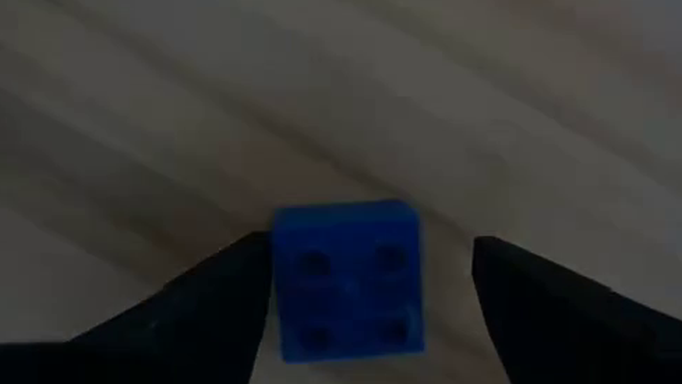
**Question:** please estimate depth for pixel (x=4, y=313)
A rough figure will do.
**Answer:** approximately 5 inches

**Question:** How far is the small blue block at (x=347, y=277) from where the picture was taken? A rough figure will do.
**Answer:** approximately 4 inches

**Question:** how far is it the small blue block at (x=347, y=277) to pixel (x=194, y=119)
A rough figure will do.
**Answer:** approximately 2 inches

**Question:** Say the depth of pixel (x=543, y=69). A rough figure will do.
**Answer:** approximately 4 inches

